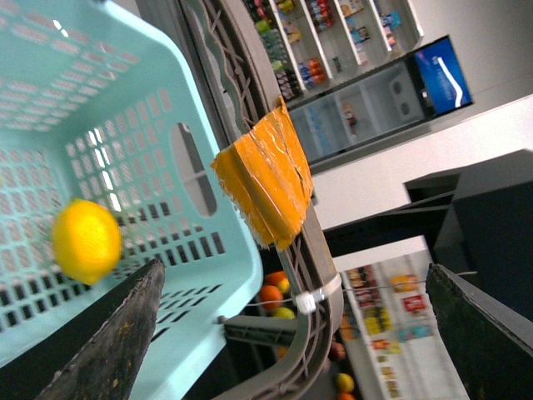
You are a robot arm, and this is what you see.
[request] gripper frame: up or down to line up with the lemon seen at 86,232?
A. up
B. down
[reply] B. down
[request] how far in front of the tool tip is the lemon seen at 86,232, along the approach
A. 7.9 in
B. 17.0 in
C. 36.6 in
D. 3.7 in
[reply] A. 7.9 in
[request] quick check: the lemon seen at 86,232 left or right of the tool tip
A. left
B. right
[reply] A. left
